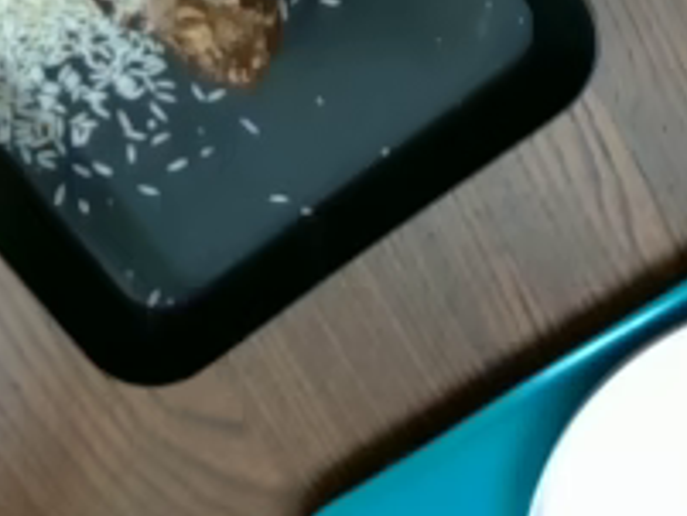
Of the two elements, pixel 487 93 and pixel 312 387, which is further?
pixel 312 387

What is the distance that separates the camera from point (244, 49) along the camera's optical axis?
337 mm

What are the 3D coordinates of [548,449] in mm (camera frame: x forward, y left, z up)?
(407, -74, -68)

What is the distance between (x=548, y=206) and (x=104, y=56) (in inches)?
6.16

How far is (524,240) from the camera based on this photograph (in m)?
0.38

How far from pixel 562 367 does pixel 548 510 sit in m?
0.06

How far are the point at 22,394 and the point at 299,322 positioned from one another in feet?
0.32

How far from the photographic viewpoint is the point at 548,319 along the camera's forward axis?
0.39 m

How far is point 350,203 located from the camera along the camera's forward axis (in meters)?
0.37

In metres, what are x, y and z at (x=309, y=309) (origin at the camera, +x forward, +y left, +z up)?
(0.386, 0.012, -0.017)

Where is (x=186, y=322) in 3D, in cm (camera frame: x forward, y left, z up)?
(38.3, 5.3, -2.1)

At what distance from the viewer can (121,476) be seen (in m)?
0.40

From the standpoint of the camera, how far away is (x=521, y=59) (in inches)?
14.25

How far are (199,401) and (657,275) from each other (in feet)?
0.54

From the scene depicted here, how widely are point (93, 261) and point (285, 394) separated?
8.1cm

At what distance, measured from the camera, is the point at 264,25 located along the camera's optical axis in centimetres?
33.9

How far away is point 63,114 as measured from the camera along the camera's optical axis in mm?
357

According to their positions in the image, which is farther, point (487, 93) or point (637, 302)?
point (637, 302)

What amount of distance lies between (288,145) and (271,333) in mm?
66

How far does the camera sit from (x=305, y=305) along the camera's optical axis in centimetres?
38.5
